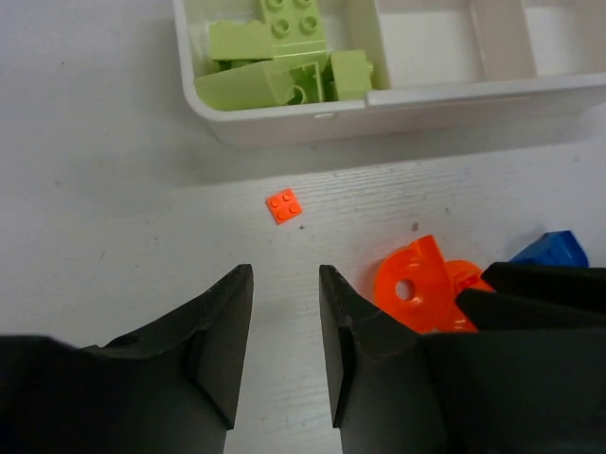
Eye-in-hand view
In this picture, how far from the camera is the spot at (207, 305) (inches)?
3.9 in
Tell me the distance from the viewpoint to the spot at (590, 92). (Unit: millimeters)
200 mm
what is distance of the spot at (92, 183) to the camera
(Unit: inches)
7.9 in
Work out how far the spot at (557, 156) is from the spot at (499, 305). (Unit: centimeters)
15.7 cm
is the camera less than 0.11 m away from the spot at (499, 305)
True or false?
false
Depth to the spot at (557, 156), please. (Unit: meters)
0.249 m
